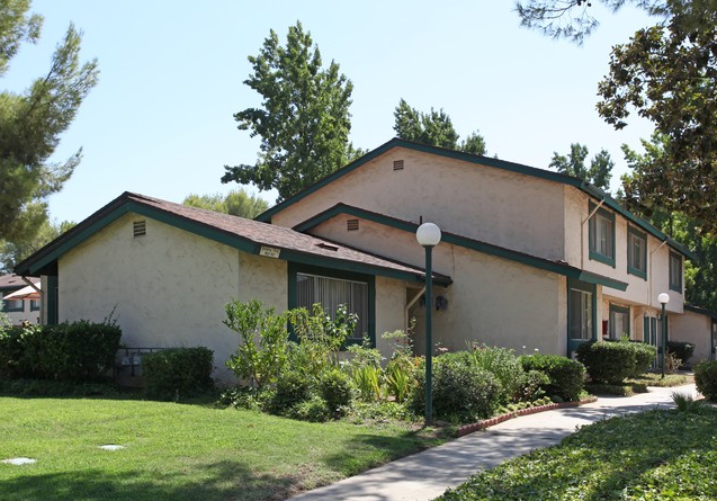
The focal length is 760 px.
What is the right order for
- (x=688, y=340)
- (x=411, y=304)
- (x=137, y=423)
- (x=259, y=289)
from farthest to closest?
1. (x=688, y=340)
2. (x=411, y=304)
3. (x=259, y=289)
4. (x=137, y=423)

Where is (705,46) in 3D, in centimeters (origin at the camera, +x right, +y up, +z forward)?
(611, 359, 1342)

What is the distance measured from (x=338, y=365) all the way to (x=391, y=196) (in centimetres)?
942

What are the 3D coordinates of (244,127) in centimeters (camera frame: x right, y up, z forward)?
(-633, 684, 4251)

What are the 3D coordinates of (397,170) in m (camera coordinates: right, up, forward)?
(1.18, 2.38, 22.75)

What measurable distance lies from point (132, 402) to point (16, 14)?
14.4 metres

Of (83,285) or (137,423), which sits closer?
(137,423)

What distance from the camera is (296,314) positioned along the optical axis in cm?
1355

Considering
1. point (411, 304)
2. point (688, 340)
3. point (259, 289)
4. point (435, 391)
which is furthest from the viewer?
point (688, 340)

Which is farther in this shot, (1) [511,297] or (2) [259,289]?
(1) [511,297]

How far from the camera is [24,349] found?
14.3 metres

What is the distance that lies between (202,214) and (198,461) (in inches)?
345

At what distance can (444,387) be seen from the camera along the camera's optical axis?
39.1 ft

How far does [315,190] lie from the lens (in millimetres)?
24486

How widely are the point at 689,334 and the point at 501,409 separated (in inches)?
1068

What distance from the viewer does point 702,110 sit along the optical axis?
45.5 ft

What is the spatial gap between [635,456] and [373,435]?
352cm

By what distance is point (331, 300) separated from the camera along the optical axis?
54.8ft

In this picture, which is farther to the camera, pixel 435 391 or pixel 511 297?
pixel 511 297

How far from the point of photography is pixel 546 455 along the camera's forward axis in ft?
27.8

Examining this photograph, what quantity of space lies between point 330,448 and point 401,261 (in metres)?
11.4

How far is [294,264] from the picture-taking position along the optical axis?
1539cm

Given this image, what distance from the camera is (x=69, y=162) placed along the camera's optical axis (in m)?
23.2
